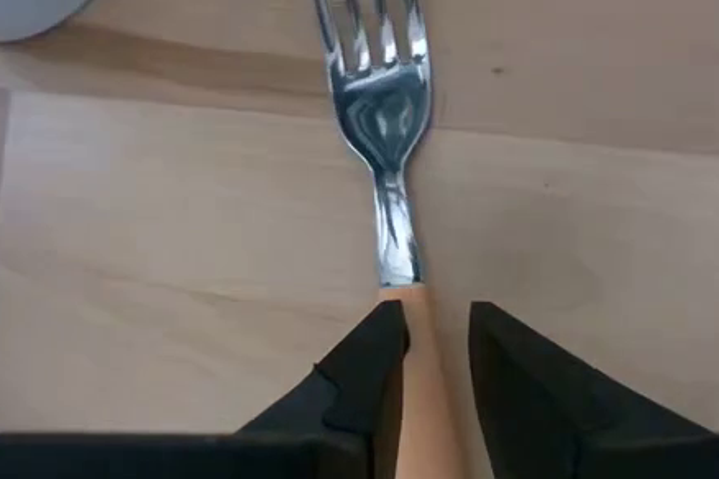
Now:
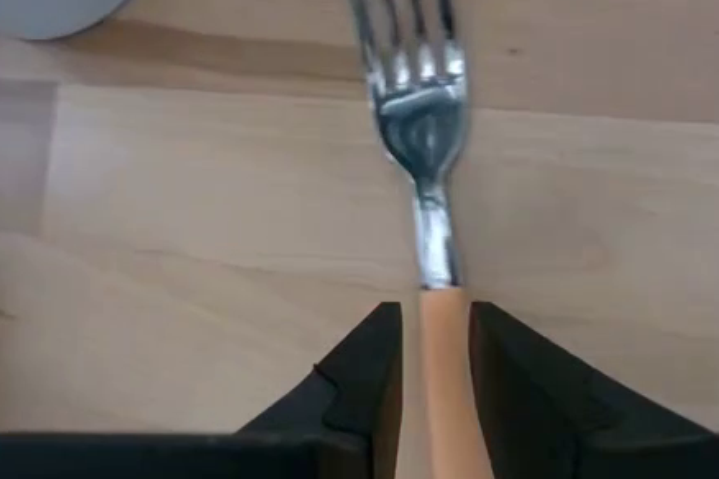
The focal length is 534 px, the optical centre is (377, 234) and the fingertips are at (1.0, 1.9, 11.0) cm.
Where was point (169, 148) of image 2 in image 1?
[127, 161]
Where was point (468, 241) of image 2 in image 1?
[434, 255]
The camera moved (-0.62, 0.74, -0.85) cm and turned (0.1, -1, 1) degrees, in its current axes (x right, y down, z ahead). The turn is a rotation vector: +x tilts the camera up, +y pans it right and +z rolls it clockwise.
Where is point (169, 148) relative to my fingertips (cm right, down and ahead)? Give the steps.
Match in image 1: (127, 161)
Lens distortion: small
Without the rotation = (127, 161) rotated by (-0.1, 1, -1) degrees = (137, 167)
Disparity in x = 137 − 169 = -32 px
Pixels from centre = 137 − 377 = -240 px
Depth = (focal length × move right − pixels from centre × move ahead) / disparity = (534 × (-0.62) − (-240) × (-0.85)) / (-32) = (-331.08 − 204) / (-32) = -535.08 / (-32) = 16.7 cm
Right of the camera = (x − centre x) × depth / focal length = (169 − 377) × 16.7 / 534 = -6.5 cm
Down from the camera = (y − centre y) × depth / focal length = (148 − 234) × 16.7 / 534 = -2.7 cm
Offset = (right, down, depth) − fingertips = (-6.5, -2.7, 16.7) − (1.0, 1.9, 11.0) = (-7.5, -4.6, 5.7) cm
Would closing now pinch that exact spot? no
